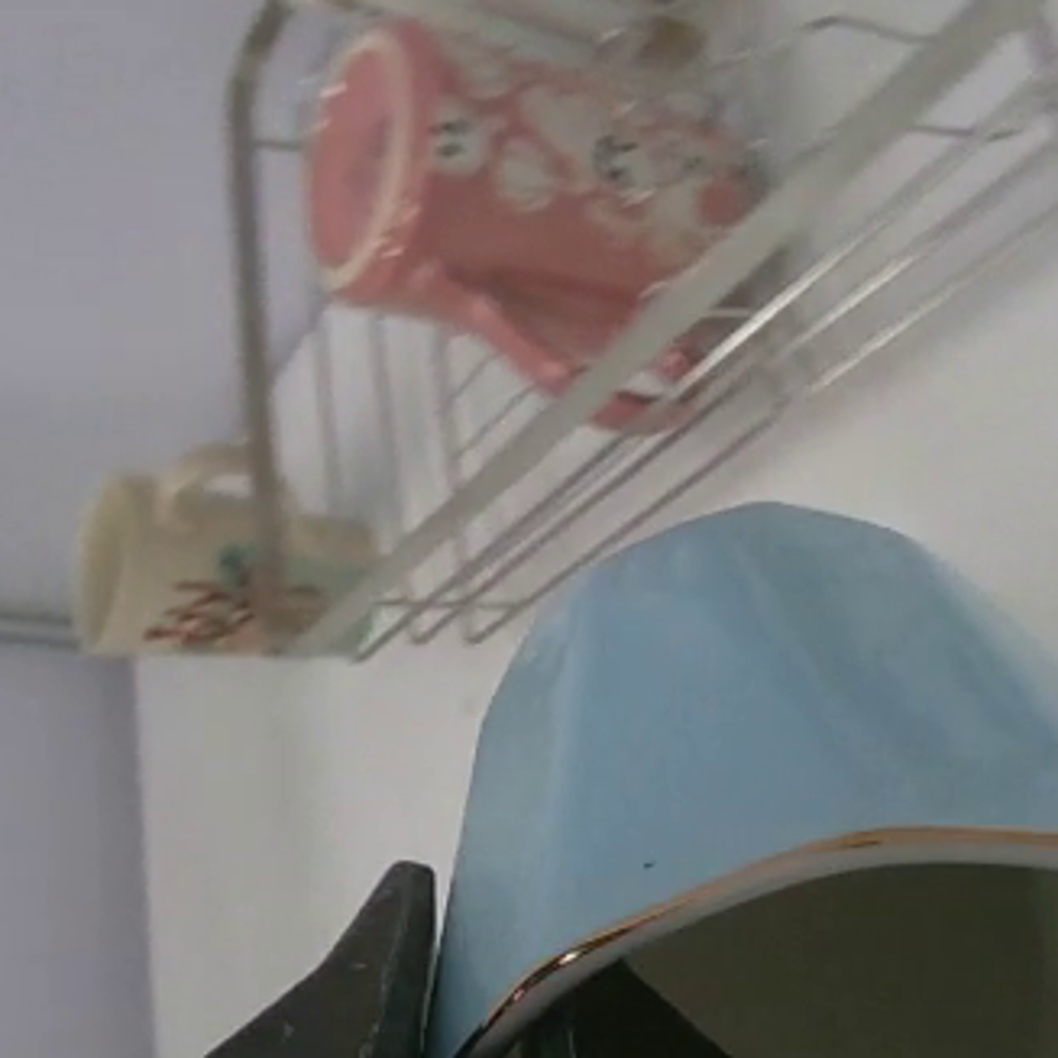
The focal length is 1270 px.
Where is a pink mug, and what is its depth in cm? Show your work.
Location: (496, 195)
Edges: (458, 329), (572, 68)
Size in pixels = √((572 - 458)² + (329 - 68)²) = 285 px
Physical size ≈ 9.0 cm
Distance from the camera = focal length × physical size / size in pixels = 1270 × 9.0 / 285 = 40.1 cm
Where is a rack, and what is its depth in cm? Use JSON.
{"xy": [926, 88], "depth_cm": 26.1}
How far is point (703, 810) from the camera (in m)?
0.101
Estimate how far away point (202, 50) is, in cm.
60.6
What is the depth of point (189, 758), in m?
0.905
